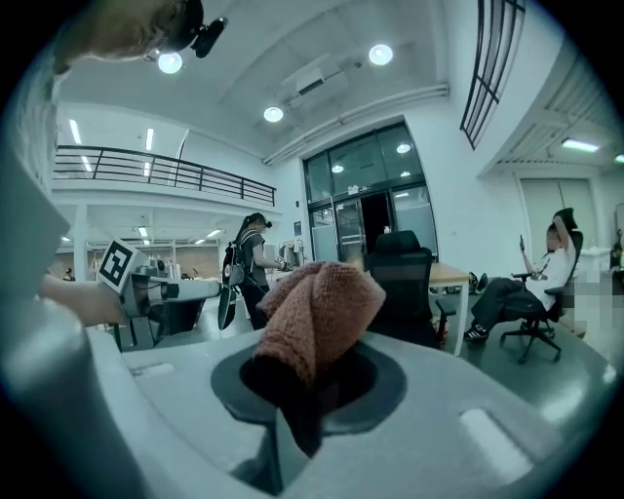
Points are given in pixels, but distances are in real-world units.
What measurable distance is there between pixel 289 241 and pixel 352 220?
81.93 inches

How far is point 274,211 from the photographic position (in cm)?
466.6

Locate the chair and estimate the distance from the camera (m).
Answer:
(402, 283), 1.020 m

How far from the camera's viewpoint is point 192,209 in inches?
107.22

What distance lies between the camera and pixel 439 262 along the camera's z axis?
2659 millimetres

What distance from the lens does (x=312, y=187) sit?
4616 mm

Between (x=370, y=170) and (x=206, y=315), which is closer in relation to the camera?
(x=206, y=315)

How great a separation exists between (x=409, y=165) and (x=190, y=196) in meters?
5.29

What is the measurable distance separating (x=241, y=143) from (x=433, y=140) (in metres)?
5.35

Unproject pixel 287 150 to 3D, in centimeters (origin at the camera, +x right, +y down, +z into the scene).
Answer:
(-86.6, -334.9, 425.5)

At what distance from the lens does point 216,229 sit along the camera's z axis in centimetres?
447.5

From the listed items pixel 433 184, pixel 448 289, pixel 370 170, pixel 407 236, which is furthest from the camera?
pixel 370 170

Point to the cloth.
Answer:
[317,312]

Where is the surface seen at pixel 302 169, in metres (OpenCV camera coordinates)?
(-0.361, -2.792, 4.553)

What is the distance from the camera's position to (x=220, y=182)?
342.9cm

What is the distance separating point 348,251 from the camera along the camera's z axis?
13.101 ft

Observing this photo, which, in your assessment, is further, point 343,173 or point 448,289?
point 343,173

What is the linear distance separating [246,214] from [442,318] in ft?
14.60

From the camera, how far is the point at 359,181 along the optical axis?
3.81 metres
